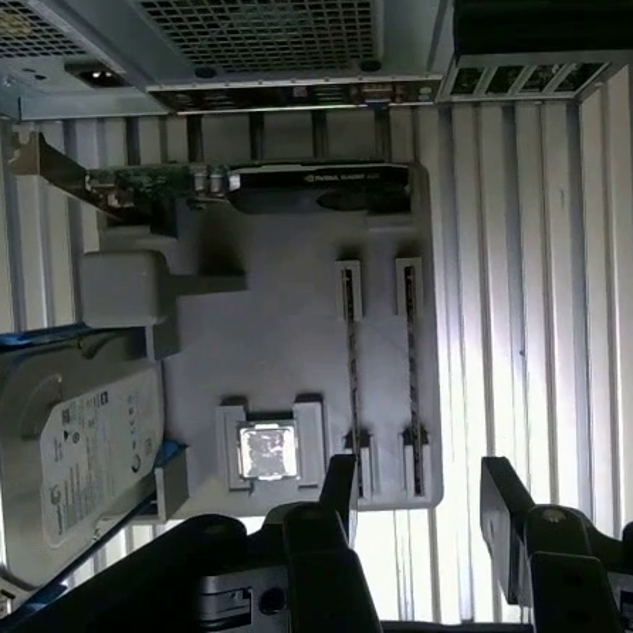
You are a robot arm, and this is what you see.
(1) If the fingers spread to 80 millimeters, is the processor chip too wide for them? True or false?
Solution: false
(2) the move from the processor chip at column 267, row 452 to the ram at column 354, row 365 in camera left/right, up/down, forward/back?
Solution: right 52 millimeters, up 52 millimeters, forward 6 millimeters
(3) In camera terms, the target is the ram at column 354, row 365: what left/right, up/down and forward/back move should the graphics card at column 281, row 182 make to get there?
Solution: right 31 millimeters, down 97 millimeters, forward 75 millimeters
